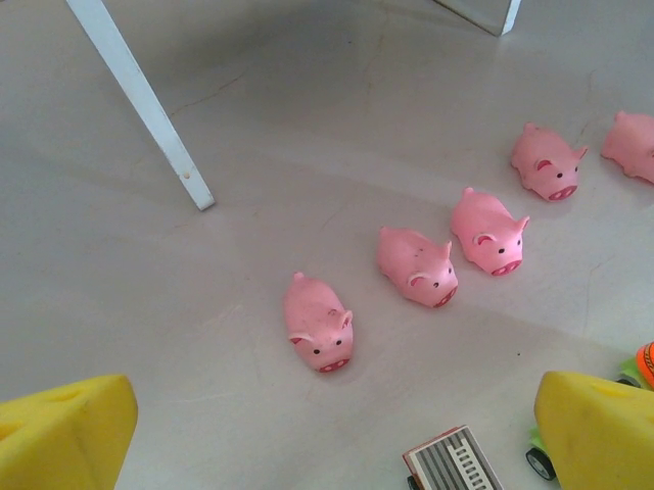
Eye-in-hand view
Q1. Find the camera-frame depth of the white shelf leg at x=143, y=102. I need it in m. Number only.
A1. 0.195

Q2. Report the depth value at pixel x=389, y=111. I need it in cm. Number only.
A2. 29.9

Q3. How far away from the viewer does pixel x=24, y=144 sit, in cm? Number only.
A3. 31.7

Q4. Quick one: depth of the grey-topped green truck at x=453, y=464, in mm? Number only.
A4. 148

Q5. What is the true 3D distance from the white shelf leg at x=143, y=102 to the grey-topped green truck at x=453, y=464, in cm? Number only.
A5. 20.9

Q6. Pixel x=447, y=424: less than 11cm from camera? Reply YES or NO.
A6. NO

